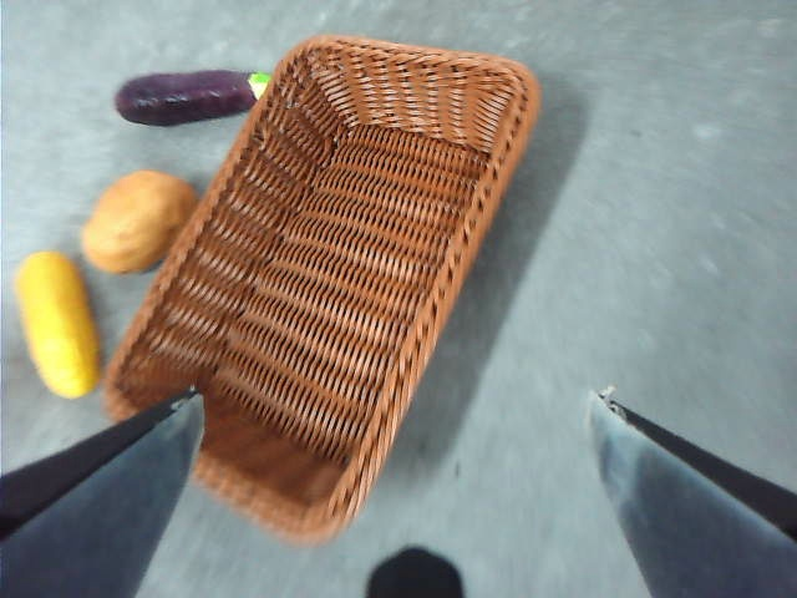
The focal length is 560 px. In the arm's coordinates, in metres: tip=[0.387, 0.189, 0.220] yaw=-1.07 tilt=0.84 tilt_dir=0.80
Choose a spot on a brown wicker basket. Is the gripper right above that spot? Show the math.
Brown wicker basket: at (300, 299)
Going straight down, the gripper lands at: (515, 487)
Gap right in the picture ~ -0.132 m
Gap up in the picture ~ 0.118 m
Picture right, in the arm's axes = (cos(yaw), sin(yaw)) = (cos(-1.07), sin(-1.07)) = (0.480, -0.877)
Picture up, in the arm's axes = (-sin(yaw), cos(yaw)) = (0.877, 0.480)
Move = gap right * picture right + gap up * picture up = -0.132 * (0.480, -0.877) + 0.118 * (0.877, 0.480) = (0.040, 0.172) m
Target = tip + move = (0.387, 0.189) + (0.040, 0.172) = (0.427, 0.361) m
Length of the move = sqrt(0.040**2 + 0.172**2) = 0.177 m
Lined up (within 0.02 m)? 0.177 >= 0.02, so no
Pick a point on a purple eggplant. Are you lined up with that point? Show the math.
Purple eggplant: at (165, 99)
Going straight down, the gripper lands at: (515, 487)
Gap right in the picture ~ -0.251 m
Gap up in the picture ~ 0.291 m
Picture right, in the arm's axes = (cos(yaw), sin(yaw)) = (cos(-1.07), sin(-1.07)) = (0.480, -0.877)
Picture up, in the arm's axes = (-sin(yaw), cos(yaw)) = (0.877, 0.480)
Move = gap right * picture right + gap up * picture up = -0.251 * (0.480, -0.877) + 0.291 * (0.877, 0.480) = (0.135, 0.360) m
Target = tip + move = (0.387, 0.189) + (0.135, 0.360) = (0.522, 0.549) m
Length of the move = sqrt(0.135**2 + 0.360**2) = 0.384 m
Lined up (within 0.02 m)? 0.384 >= 0.02, so no
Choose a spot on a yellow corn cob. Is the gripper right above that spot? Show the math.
Yellow corn cob: at (51, 292)
Going straight down, the gripper lands at: (515, 487)
Gap right in the picture ~ -0.330 m
Gap up in the picture ~ 0.139 m
Picture right, in the arm's axes = (cos(yaw), sin(yaw)) = (cos(-1.07), sin(-1.07)) = (0.480, -0.877)
Picture up, in the arm's axes = (-sin(yaw), cos(yaw)) = (0.877, 0.480)
Move = gap right * picture right + gap up * picture up = -0.330 * (0.480, -0.877) + 0.139 * (0.877, 0.480) = (-0.036, 0.356) m
Target = tip + move = (0.387, 0.189) + (-0.036, 0.356) = (0.351, 0.545) m
Length of the move = sqrt((-0.036)**2 + 0.356**2) = 0.358 m
Lined up (within 0.02 m)? 0.358 >= 0.02, so no
